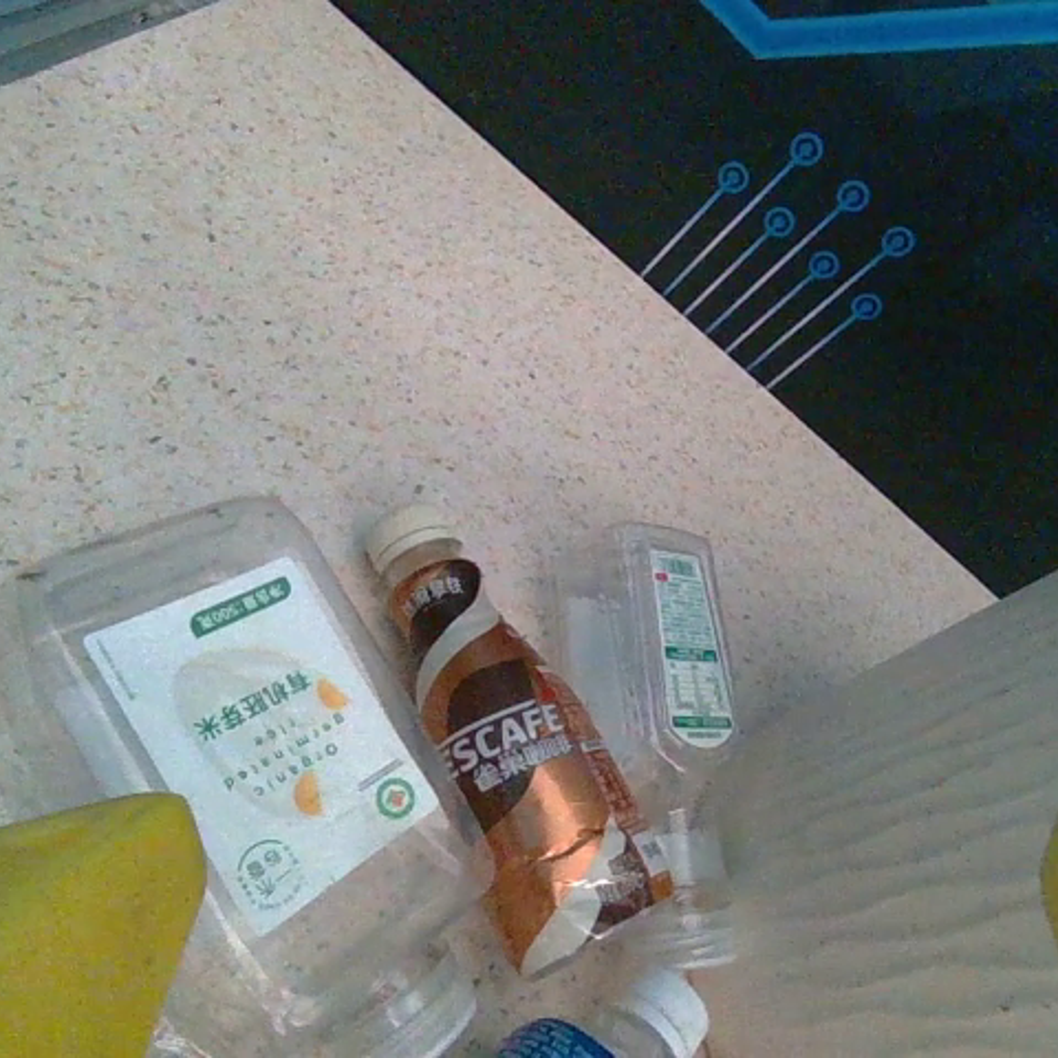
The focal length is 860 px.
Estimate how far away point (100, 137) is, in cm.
34.6
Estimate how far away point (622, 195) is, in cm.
50.9
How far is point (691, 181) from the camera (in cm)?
49.3
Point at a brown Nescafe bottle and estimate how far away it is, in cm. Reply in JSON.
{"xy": [580, 865], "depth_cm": 25.9}
